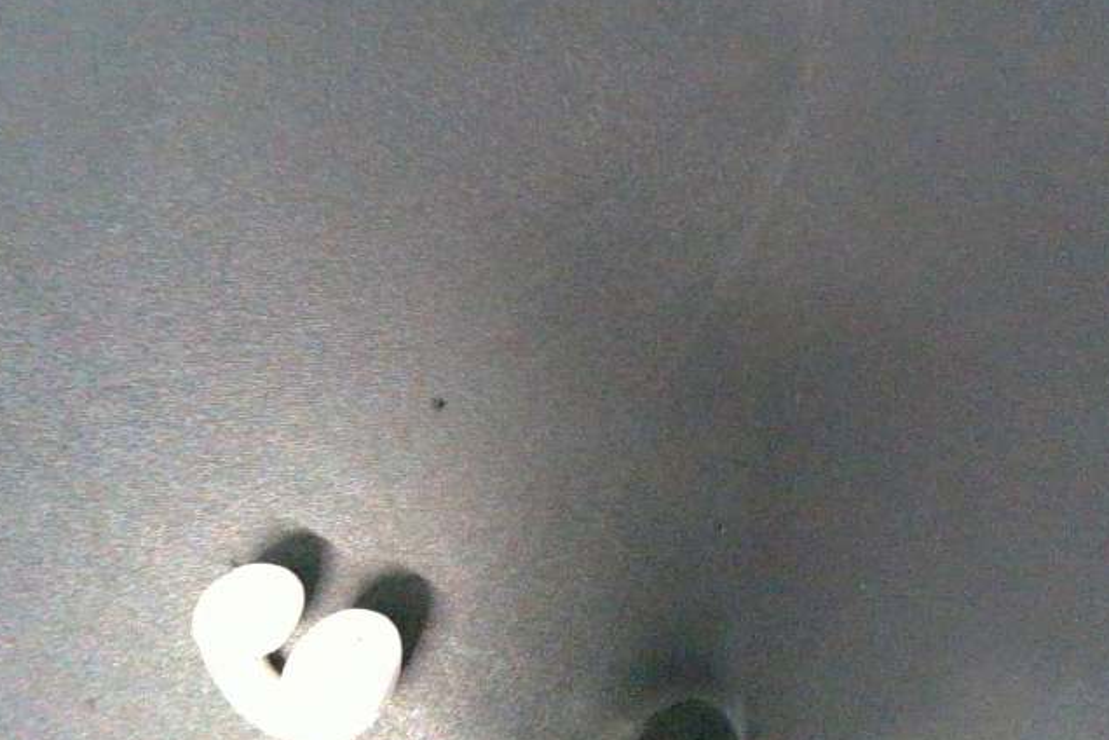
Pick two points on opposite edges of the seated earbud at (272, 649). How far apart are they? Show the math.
Physical size ≈ 2.8 cm
Opposite edges: (193, 611), (382, 702)
Apparent size = sqrt((382 - 193)^2 + (702 - 611)^2) = 210 px
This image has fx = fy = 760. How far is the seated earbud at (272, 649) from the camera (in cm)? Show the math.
Depth = focal length * physical size / apparent size = 760 * 2.8 / 210 = 10.1 cm
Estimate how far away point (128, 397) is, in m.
0.105
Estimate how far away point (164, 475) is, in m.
0.106
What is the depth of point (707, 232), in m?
0.103
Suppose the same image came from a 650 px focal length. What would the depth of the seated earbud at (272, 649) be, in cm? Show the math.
Depth = focal length * physical size / apparent size = 650 * 2.8 / 210 = 8.7 cm
